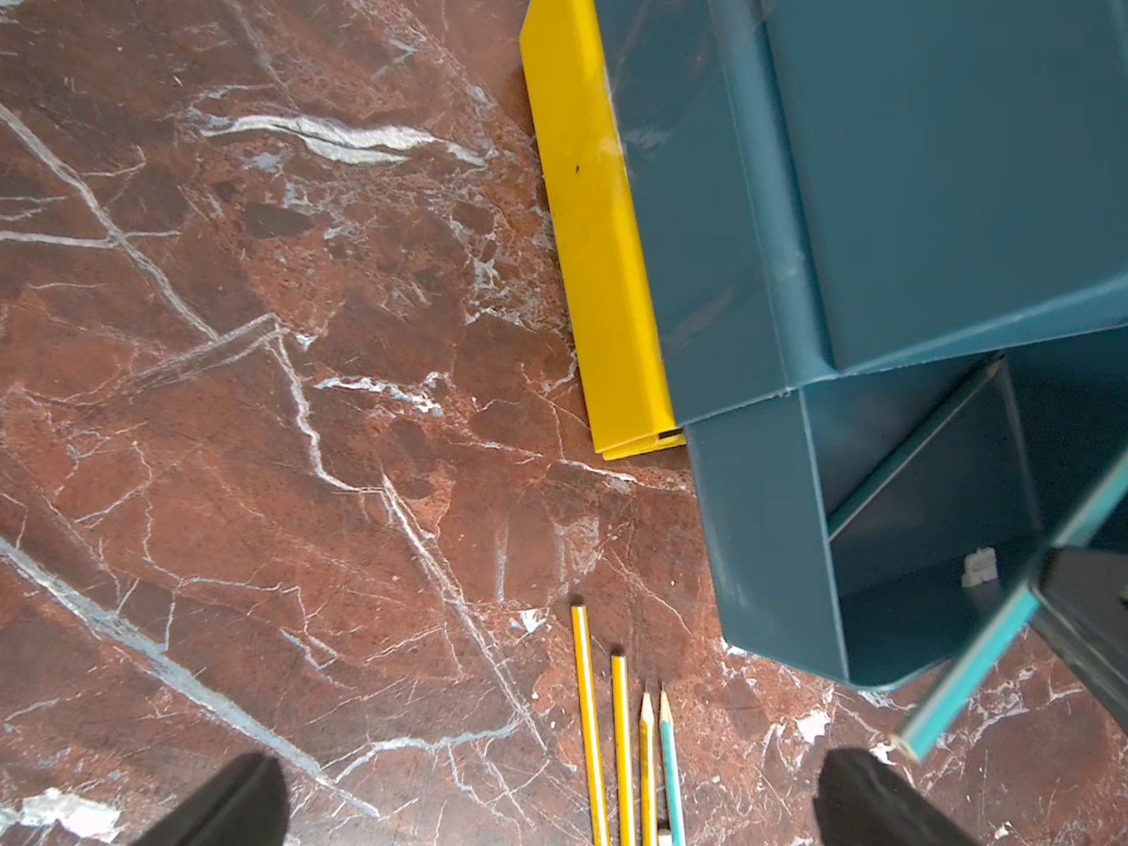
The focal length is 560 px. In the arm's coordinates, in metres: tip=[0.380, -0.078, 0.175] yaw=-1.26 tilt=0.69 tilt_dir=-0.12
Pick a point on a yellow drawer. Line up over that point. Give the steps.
Yellow drawer: at (583, 229)
Going straight down, the gripper lands at: (428, 639)
Error right in the picture ~ 0.056 m
Error up in the picture ~ 0.167 m
Picture right, in the arm's axes = (cos(yaw), sin(yaw)) = (cos(-1.26), sin(-1.26)) = (0.306, -0.952)
Picture up, in the arm's axes = (-sin(yaw), cos(yaw)) = (0.952, 0.306)
Move = error right * picture right + error up * picture up = 0.056 * (0.306, -0.952) + 0.167 * (0.952, 0.306) = (0.176, -0.002) m
Target = tip + move = (0.380, -0.078) + (0.176, -0.002) = (0.556, -0.080) m
Length of the move = sqrt(0.176**2 + (-0.002)**2) = 0.176 m
Already lined up (within 0.02 m)? 0.176 >= 0.02, so no
